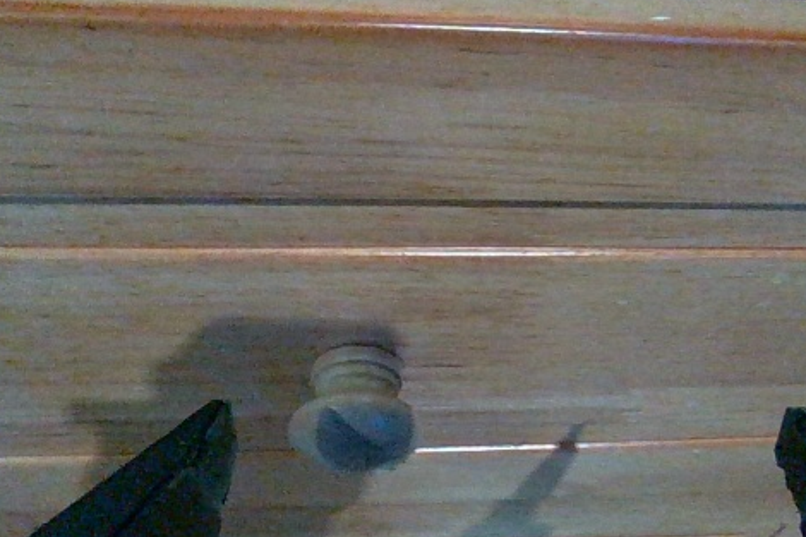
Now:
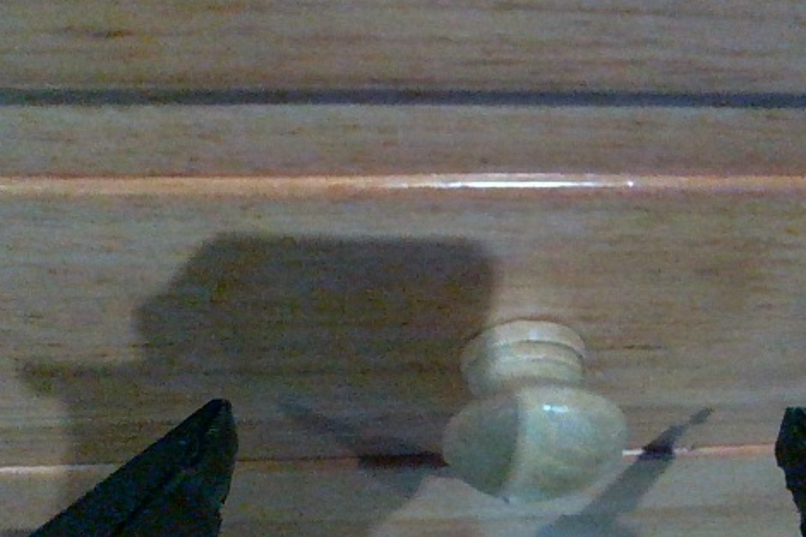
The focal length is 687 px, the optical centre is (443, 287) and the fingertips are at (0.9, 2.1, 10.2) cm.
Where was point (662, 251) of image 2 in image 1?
[440, 298]
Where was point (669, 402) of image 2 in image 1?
[483, 407]
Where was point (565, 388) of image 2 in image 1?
[370, 393]
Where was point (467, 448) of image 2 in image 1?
[306, 438]
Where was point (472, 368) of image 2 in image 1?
[316, 379]
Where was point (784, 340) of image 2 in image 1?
[552, 361]
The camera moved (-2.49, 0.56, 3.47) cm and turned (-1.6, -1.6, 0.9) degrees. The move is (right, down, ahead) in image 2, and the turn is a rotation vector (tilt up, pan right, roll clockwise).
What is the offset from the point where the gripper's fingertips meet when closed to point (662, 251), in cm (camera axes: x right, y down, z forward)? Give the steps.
Match in image 1: (440, 298)
Lens distortion: small
Corrected for the turn = (440, 298) rotated by (1.6, 1.6, -0.9) degrees = (459, 279)
Shift in x = 459 - 662 = -203 px
Pixels from centre = 459 - 443 = 16 px
Depth = (focal length · move right - pixels from centre · move ahead) / shift = (687 · (-2.49) - 16 · 3.47) / (-203) = (-1710.63 - 55.52) / (-203) = -1766.15 / (-203) = 8.7 cm
Right of the camera = (x - centre x) · depth / focal length = (662 - 443) · 8.7 / 687 = 2.8 cm
Down from the camera = (y - centre y) · depth / focal length = (251 - 287) · 8.7 / 687 = -0.5 cm
Offset = (right, down, depth) - fingertips = (2.8, -0.5, 8.7) - (0.9, 2.1, 10.2) = (1.9, -2.6, -1.5) cm
Would closing now pinch that exact spot? no
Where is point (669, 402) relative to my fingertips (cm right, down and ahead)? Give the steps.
Match in image 1: (483, 407)
Lens distortion: small
Corrected for the turn = (483, 407) rotated by (1.6, 1.6, -0.9) degrees = (504, 387)
Shift in x = 504 - 669 = -165 px
Pixels from centre = 504 - 443 = 61 px
Depth = (focal length · move right - pixels from centre · move ahead) / shift = (687 · (-2.49) - 61 · 3.47) / (-165) = (-1710.63 - 211.67) / (-165) = -1922.3 / (-165) = 11.7 cm
Right of the camera = (x - centre x) · depth / focal length = (669 - 443) · 11.7 / 687 = 3.8 cm
Down from the camera = (y - centre y) · depth / focal length = (402 - 287) · 11.7 / 687 = 2.0 cm
Offset = (right, down, depth) - fingertips = (3.8, 2.0, 11.7) - (0.9, 2.1, 10.2) = (2.9, -0.1, 1.5) cm
Would closing now pinch that exact spot? maybe
